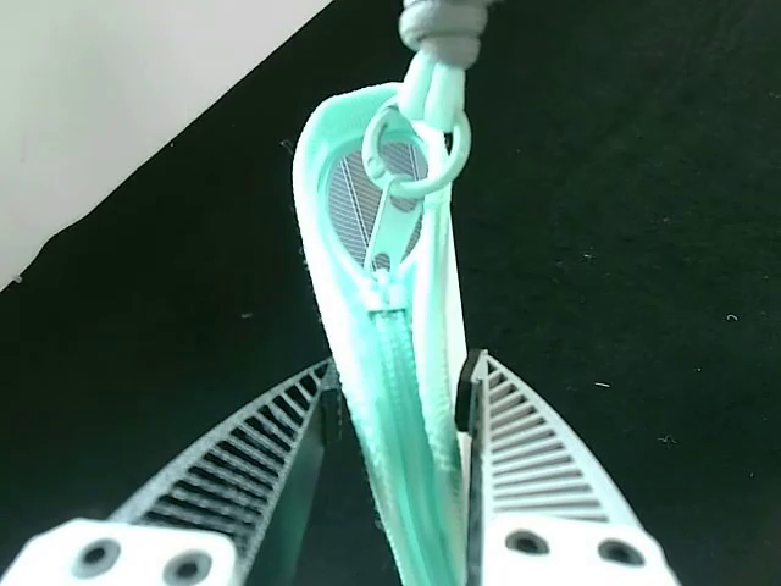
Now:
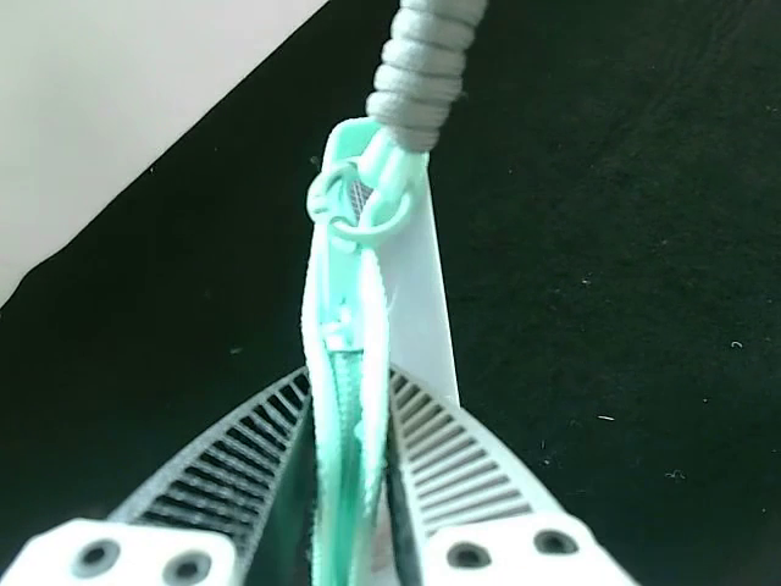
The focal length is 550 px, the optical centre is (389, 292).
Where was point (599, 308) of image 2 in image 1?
[600, 281]
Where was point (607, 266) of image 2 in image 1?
[608, 242]
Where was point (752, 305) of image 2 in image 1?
[748, 280]
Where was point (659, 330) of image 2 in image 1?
[657, 302]
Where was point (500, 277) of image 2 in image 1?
[505, 251]
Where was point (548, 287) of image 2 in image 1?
[551, 261]
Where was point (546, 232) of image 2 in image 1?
[550, 209]
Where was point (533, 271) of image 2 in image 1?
[537, 246]
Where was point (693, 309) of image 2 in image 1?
[691, 283]
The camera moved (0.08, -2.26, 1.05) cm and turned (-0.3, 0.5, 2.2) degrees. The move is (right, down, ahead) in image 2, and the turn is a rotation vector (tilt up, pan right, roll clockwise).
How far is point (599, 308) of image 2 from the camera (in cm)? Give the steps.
In image 1: (600, 281)
Lens distortion: small
Corrected for the turn = (600, 281) rotated by (0.3, -0.5, -2.2) degrees = (594, 270)
Shift in y = 270 − 308 = -38 px
Pixels from centre = 270 − 292 = -22 px
Depth = (focal length × move down − pixels from centre × move ahead) ÷ shift = (550 × (-2.26) − (-22) × 1.05) ÷ (-38) = (-1243 − (-23.1)) ÷ (-38) = -1219.9 ÷ (-38) = 32.1 cm
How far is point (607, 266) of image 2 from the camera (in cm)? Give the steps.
In image 1: (608, 242)
Lens distortion: small
Corrected for the turn = (608, 242) rotated by (0.3, -0.5, -2.2) degrees = (600, 231)
Shift in y = 231 − 266 = -35 px
Pixels from centre = 231 − 292 = -61 px
Depth = (focal length × move down − pixels from centre × move ahead) ÷ shift = (550 × (-2.26) − (-61) × 1.05) ÷ (-35) = (-1243 − (-64.05)) ÷ (-35) = -1178.95 ÷ (-35) = 33.7 cm
